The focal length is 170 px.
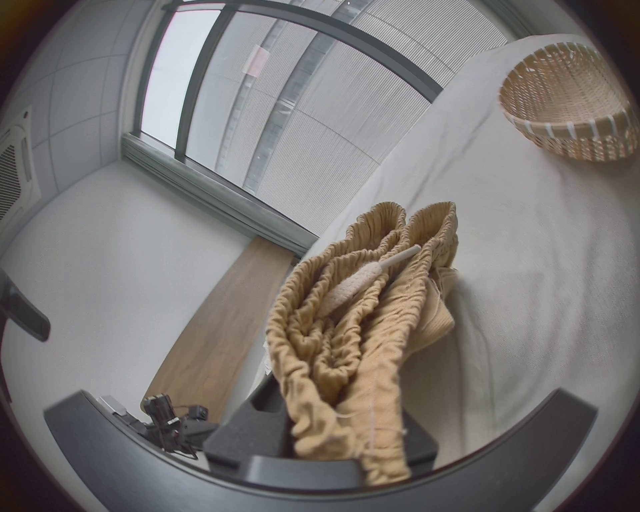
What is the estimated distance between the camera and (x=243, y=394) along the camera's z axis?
2.398 ft

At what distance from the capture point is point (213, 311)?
945 millimetres

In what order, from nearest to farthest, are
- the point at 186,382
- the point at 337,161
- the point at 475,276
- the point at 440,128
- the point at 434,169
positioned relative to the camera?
the point at 475,276 < the point at 434,169 < the point at 440,128 < the point at 186,382 < the point at 337,161

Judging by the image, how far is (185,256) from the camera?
1.071 meters

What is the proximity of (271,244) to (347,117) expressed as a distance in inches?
45.30

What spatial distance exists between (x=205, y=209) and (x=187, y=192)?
0.242m

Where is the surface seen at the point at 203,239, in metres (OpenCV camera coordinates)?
(-0.932, -0.138, 1.240)

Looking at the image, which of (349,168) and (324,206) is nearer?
(349,168)

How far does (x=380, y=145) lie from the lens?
989 millimetres

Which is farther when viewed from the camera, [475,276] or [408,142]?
[408,142]

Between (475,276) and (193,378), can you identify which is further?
(193,378)

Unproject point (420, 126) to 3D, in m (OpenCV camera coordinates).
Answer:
(0.514, -0.658, 0.667)

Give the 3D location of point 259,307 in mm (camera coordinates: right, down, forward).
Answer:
(-402, 346, 1102)

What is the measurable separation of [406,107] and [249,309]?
1.648 meters

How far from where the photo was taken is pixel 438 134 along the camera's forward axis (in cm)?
44.5

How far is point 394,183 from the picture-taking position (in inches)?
23.45

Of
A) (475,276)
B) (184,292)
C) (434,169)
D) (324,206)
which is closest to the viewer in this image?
(475,276)

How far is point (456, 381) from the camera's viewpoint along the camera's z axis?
134 mm

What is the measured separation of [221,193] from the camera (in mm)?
1269

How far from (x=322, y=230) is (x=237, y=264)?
0.759m

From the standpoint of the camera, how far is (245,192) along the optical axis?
141.9 centimetres

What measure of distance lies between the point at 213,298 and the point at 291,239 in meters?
0.775

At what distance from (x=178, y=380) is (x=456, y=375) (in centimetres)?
113.3
